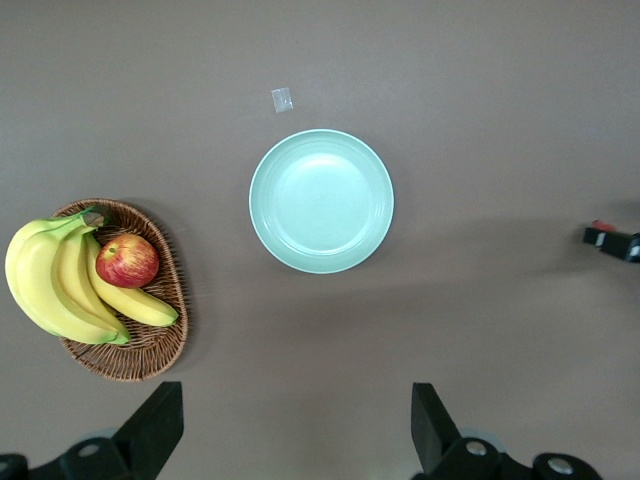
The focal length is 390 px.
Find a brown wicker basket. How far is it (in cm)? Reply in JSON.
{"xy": [154, 349], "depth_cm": 59.4}
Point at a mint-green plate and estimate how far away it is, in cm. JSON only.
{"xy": [321, 194], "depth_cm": 54.6}
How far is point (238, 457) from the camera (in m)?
0.638
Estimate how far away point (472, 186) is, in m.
0.538
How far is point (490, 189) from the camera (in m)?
0.537
